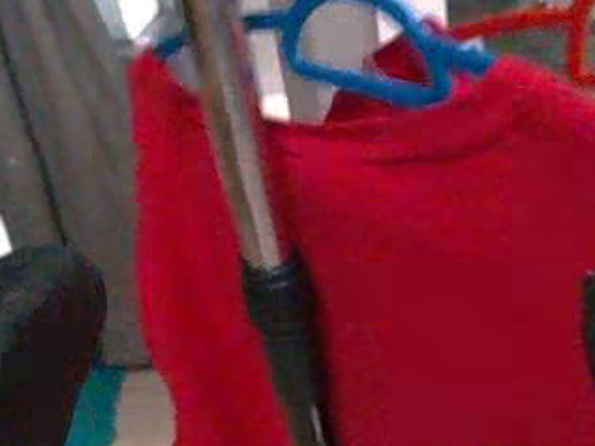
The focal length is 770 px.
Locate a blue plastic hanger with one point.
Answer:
(357, 15)

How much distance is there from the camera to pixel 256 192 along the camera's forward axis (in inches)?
8.81

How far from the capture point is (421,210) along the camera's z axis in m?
0.215

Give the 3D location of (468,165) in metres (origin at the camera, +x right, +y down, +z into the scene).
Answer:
(0.045, -0.015, 0.204)

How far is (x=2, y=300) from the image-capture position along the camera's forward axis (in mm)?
77

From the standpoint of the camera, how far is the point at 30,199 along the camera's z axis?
0.993 m

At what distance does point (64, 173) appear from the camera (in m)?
0.985

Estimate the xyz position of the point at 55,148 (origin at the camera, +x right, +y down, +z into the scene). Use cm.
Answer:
(-30.8, -9.4, 96.9)

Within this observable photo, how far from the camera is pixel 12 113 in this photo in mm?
938

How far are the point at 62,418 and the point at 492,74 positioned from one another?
5.53 inches

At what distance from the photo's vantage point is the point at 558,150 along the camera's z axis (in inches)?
7.42

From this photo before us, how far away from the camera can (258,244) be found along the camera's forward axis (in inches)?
9.23
